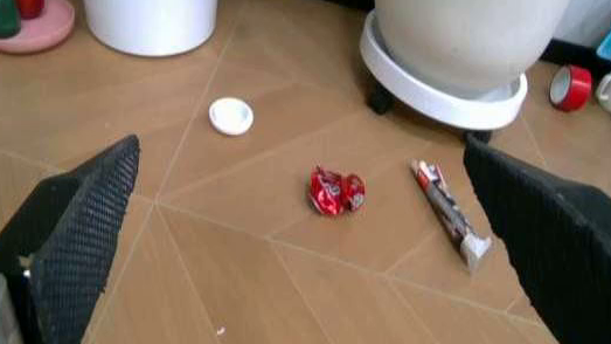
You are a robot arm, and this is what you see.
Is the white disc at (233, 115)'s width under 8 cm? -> Nope.
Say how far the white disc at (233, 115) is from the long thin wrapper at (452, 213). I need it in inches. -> 17.7
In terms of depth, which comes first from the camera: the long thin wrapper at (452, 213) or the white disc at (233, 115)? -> long thin wrapper
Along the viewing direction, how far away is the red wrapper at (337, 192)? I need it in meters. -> 0.660
